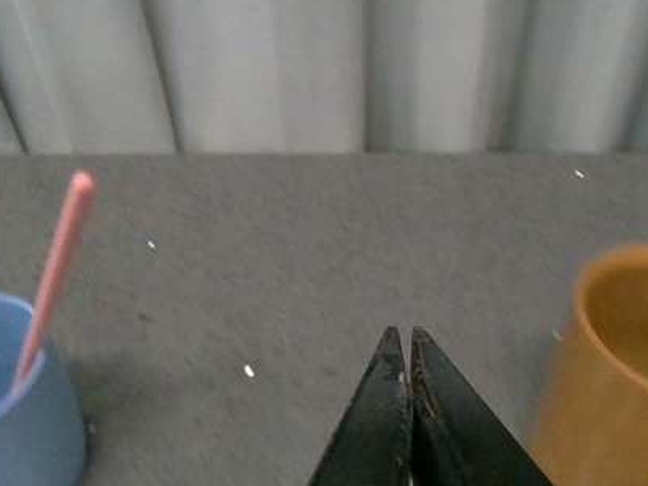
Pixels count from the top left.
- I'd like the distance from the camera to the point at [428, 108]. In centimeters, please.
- about 55.8cm
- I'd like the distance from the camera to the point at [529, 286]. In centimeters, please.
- about 44.6cm
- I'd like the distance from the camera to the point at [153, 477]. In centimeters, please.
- about 35.5cm
